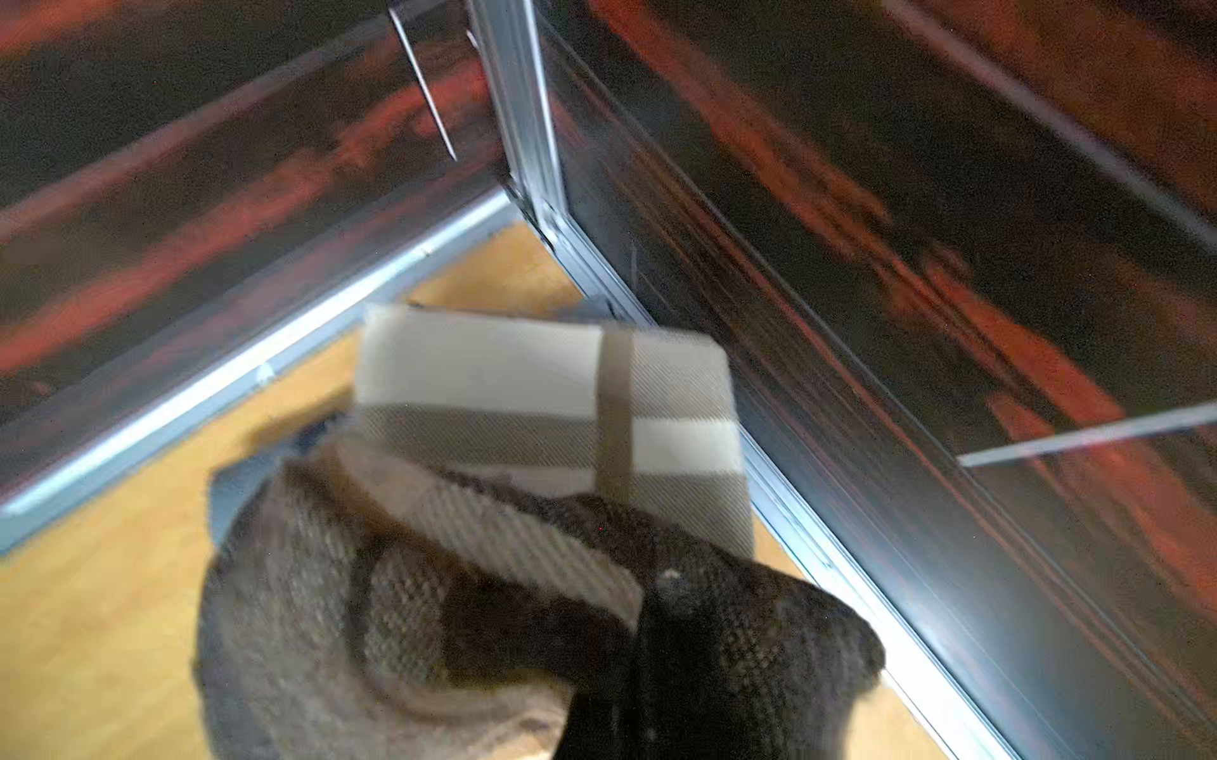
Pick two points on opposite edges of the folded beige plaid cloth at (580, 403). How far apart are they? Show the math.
Real span: about 24.3 cm
Opposite edges: (361, 339), (742, 451)
Apparent span = sqrt((742 - 361)^2 + (451 - 339)^2) = 397 px
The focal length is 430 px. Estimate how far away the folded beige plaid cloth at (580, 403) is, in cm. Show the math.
Distance from the camera = focal length * real span / apparent span = 430 * 24.3 / 397 = 26.3 cm
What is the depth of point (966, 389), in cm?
15.7
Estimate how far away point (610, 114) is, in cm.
25.8
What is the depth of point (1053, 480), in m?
0.15
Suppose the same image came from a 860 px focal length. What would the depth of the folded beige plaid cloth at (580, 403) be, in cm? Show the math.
Distance from the camera = focal length * real span / apparent span = 860 * 24.3 / 397 = 52.6 cm
